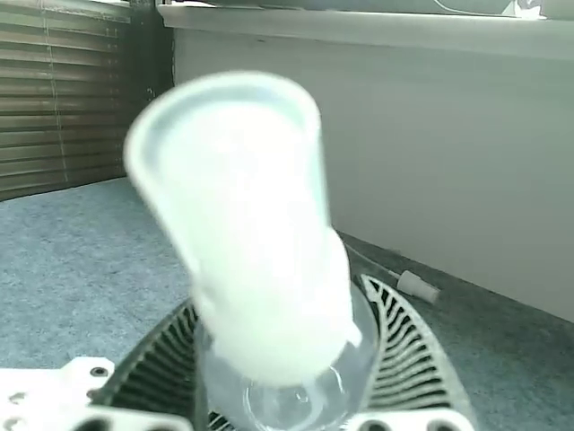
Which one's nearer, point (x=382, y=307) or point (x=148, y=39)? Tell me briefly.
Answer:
Looks like point (x=382, y=307).
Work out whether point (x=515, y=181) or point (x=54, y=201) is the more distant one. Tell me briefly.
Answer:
Point (x=54, y=201) is further away.
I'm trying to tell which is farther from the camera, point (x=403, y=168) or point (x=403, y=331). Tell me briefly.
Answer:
Point (x=403, y=168) lies farther out.
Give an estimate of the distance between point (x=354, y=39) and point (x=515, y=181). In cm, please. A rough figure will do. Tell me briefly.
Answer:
Roughly 24 centimeters.
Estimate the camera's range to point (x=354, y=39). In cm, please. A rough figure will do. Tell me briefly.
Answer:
Roughly 47 centimeters from the viewpoint.
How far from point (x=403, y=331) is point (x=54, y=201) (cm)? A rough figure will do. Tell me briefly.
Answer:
Best guess: 51 centimeters.
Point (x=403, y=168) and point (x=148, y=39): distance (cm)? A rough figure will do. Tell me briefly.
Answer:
It's about 48 centimeters.
